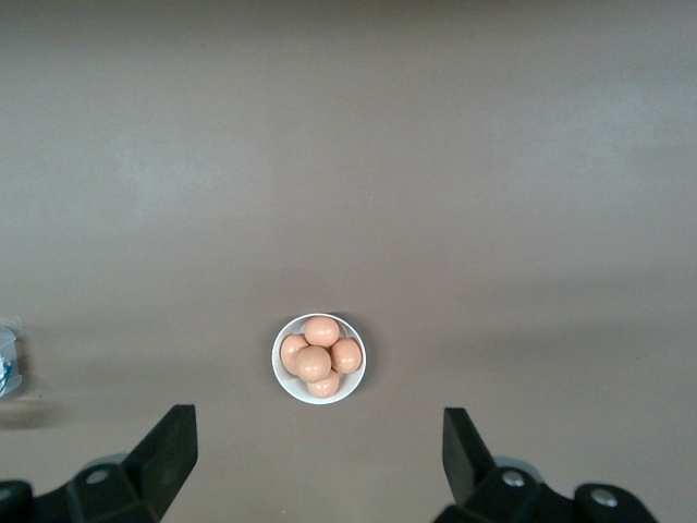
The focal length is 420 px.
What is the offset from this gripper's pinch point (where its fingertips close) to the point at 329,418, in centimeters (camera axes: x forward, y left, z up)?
(42.4, 2.0, -15.8)

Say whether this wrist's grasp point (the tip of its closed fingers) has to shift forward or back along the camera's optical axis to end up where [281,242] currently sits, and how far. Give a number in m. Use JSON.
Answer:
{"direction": "forward", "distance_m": 0.393}

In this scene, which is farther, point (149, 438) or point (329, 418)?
point (329, 418)

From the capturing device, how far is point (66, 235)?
22.25 inches

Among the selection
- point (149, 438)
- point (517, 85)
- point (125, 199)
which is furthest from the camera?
point (125, 199)

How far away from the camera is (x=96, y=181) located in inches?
21.80

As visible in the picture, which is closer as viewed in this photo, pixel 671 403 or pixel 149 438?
pixel 149 438

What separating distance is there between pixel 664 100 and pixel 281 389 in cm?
61.8

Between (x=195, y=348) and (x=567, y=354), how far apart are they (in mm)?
507

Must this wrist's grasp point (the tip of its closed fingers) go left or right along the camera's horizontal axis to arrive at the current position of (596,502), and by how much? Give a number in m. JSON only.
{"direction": "right", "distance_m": 0.066}

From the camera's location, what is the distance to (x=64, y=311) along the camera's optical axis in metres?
0.58

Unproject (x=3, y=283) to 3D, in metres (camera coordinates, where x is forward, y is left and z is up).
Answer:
(0.577, 0.480, -0.029)

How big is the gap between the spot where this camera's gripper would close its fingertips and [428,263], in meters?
0.41

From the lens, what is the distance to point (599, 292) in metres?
0.55

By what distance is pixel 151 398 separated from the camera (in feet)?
1.94

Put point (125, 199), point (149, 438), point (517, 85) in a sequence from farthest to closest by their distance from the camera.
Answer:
point (125, 199) > point (517, 85) > point (149, 438)

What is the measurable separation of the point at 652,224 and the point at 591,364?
7.82 inches

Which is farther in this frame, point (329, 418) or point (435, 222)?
point (329, 418)

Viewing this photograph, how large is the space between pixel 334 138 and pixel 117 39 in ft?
0.99

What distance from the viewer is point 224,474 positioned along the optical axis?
60.3 centimetres

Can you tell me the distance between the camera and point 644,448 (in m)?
0.58

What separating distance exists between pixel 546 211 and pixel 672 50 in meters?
0.24

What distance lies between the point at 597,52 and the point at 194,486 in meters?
0.79

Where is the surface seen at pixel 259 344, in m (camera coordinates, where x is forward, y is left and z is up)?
(0.577, 0.125, -0.112)

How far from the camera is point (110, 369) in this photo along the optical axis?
1.931 ft

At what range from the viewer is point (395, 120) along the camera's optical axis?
531mm

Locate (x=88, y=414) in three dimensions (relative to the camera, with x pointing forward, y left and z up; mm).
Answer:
(598, 376, -217)
